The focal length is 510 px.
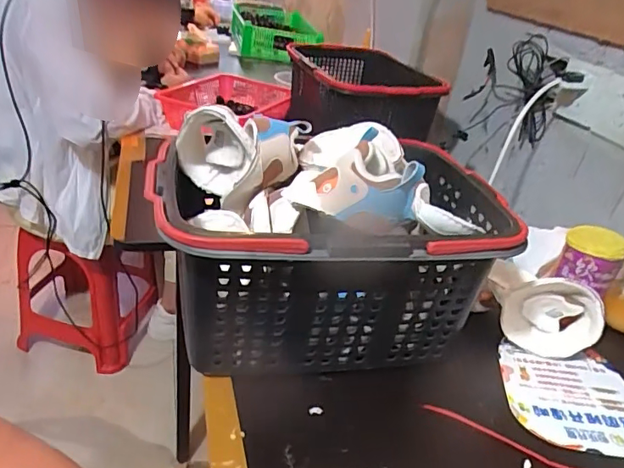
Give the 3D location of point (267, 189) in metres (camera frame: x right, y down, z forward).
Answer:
(-0.048, -0.048, 0.548)

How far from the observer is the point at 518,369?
23.48 inches

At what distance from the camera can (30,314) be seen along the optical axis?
139.5 cm

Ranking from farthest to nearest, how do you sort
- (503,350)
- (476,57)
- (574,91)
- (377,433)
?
(476,57) → (574,91) → (503,350) → (377,433)

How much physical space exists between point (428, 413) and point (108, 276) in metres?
1.061

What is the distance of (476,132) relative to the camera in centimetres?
105.8

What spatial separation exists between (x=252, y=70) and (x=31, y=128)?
743 millimetres

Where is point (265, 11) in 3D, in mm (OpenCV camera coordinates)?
(-191, -917, 2095)

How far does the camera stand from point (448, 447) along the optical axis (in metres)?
0.486

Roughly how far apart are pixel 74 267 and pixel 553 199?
4.783 feet

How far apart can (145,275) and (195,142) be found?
1.071 m

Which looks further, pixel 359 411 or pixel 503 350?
pixel 503 350

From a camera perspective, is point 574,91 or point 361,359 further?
point 574,91

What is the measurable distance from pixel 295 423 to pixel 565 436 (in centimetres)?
27.0

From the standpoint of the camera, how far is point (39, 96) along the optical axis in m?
1.027

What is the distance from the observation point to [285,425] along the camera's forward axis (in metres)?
0.485

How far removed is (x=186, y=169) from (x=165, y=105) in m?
0.588

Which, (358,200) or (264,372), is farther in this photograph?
(264,372)

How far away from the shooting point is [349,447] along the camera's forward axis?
471 mm

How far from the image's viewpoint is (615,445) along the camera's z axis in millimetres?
518

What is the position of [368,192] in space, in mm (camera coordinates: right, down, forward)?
(46, -34, 421)

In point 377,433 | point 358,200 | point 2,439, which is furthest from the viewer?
point 377,433

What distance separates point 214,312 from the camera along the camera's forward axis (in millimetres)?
471
